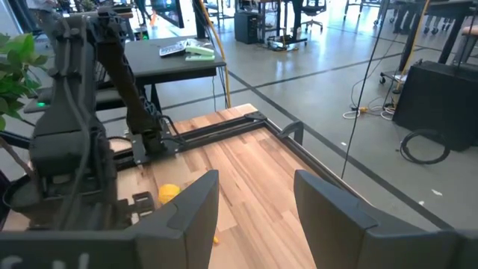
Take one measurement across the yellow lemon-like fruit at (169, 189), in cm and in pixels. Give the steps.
Physical size ≈ 4.7 cm
Edges: (159, 198), (176, 185)
Size in the image = √((176 - 159)² + (198 - 185)²) = 21 px
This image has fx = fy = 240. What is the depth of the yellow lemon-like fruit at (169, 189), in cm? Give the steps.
Distance = focal length × physical size / size in the image = 240 × 4.7 / 21 = 53.7 cm
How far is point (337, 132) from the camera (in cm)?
227.8
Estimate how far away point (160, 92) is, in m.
3.176
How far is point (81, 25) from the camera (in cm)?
34.0
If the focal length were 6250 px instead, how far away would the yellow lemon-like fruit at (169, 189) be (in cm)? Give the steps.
Distance = focal length × physical size / size in the image = 6250 × 4.7 / 21 = 1398.8 cm
